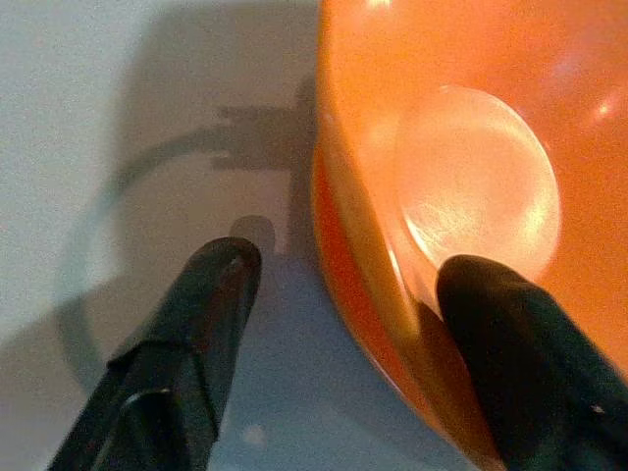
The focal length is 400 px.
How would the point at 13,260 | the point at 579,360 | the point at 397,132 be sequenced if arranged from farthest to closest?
the point at 397,132, the point at 13,260, the point at 579,360

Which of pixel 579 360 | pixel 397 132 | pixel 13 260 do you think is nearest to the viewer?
pixel 579 360

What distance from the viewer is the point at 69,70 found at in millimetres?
115

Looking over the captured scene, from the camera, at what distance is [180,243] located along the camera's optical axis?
0.113 metres

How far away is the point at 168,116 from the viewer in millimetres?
122

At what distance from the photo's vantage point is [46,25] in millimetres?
116

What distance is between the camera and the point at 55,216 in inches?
4.06

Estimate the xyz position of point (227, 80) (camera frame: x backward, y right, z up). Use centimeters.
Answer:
(-13.1, -3.0, 5.0)

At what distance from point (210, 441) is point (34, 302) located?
0.203 ft

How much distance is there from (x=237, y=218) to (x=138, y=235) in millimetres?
28

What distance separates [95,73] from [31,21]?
0.072 ft

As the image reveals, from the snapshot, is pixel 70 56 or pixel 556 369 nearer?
pixel 556 369

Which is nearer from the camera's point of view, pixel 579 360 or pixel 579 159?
pixel 579 360

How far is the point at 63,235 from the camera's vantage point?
10.3 centimetres

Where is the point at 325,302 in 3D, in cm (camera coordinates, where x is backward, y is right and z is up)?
(-11.7, 0.2, -2.0)

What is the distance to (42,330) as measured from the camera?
9.6 centimetres

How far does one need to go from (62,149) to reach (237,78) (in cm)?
5.7

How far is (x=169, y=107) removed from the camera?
122mm

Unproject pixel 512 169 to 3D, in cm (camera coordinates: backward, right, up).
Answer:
(-15.1, 7.3, 2.4)

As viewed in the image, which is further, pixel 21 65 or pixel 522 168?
pixel 522 168

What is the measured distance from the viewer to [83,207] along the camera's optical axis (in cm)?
10.6

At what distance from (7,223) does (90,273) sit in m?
0.023
